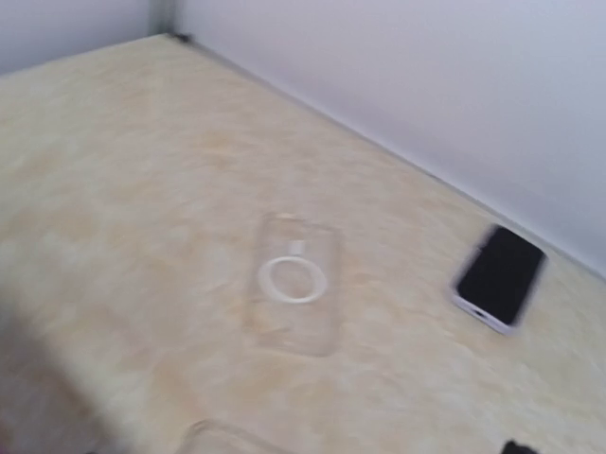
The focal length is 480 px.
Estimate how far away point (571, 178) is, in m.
0.520
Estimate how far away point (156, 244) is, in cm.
41.7
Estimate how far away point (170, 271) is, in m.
0.398
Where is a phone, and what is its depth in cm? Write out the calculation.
Location: (495, 284)
Edges: (468, 259), (529, 296)
Apparent size = √((529 - 468)² + (296 - 259)²) = 71 px
Actual size ≈ 7.1 cm
Distance = focal length × actual size / apparent size = 480 × 7.1 / 71 = 48.0 cm
